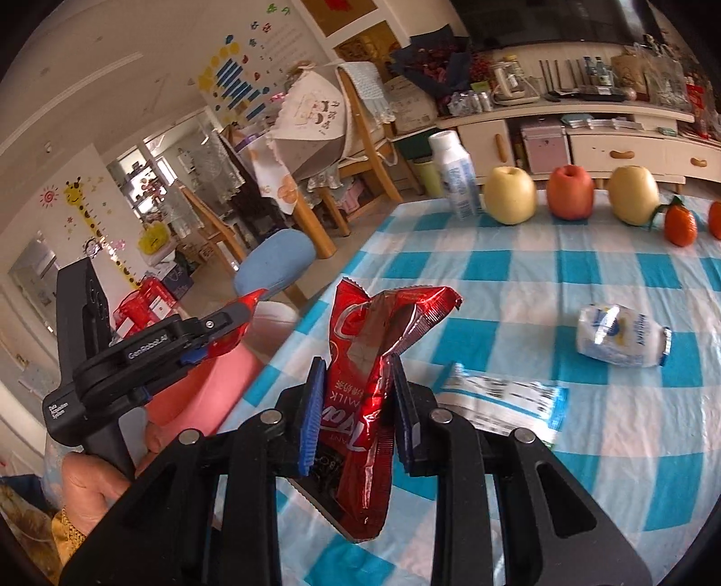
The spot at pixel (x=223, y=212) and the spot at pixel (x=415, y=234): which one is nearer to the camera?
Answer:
the spot at pixel (x=415, y=234)
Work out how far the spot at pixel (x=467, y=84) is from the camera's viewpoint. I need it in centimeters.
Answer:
around 100.9 cm
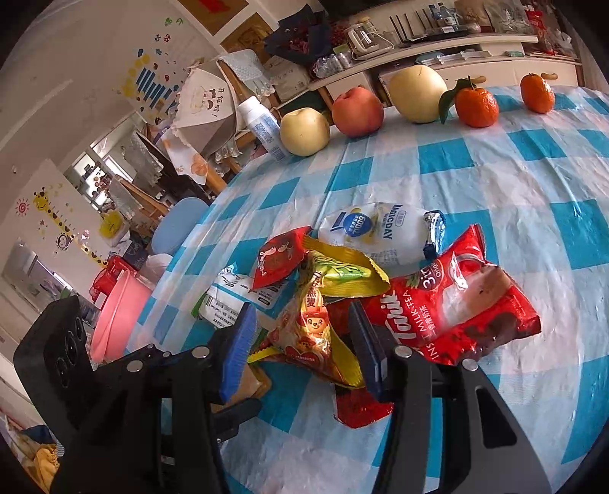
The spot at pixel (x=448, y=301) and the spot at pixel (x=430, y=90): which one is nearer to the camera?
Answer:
the spot at pixel (x=448, y=301)
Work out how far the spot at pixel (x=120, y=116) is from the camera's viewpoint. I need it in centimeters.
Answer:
around 299.7 cm
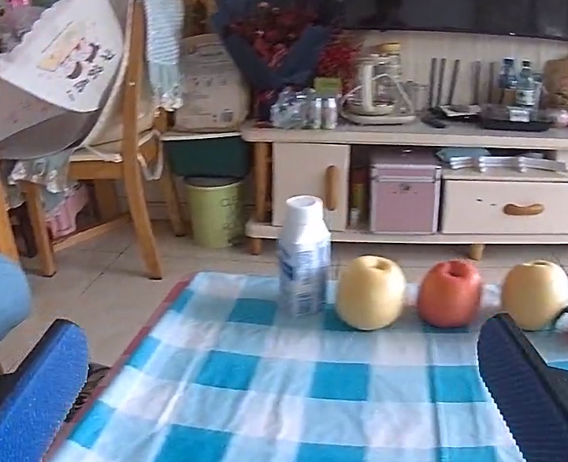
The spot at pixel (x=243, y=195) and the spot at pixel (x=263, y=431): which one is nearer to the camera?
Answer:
the spot at pixel (x=263, y=431)
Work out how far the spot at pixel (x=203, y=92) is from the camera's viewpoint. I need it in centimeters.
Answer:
around 164.8 cm
